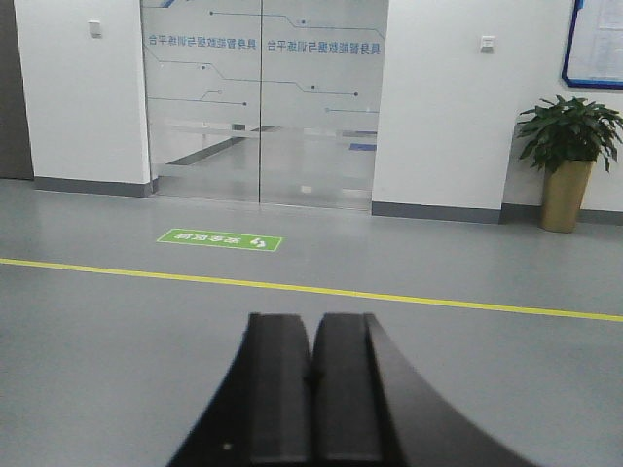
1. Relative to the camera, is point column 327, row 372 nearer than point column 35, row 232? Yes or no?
yes
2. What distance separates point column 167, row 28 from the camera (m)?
Judging by eye, point column 167, row 28 is 3.62 m from the camera.
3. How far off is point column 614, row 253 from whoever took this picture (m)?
From the viewpoint of this photo, point column 614, row 253 is 3.05 m away.
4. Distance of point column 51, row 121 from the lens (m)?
The distance from the camera to point column 51, row 121 comes out to 3.84 m.
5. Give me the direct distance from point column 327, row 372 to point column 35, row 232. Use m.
Point column 327, row 372 and point column 35, row 232 sit about 3.38 m from each other.
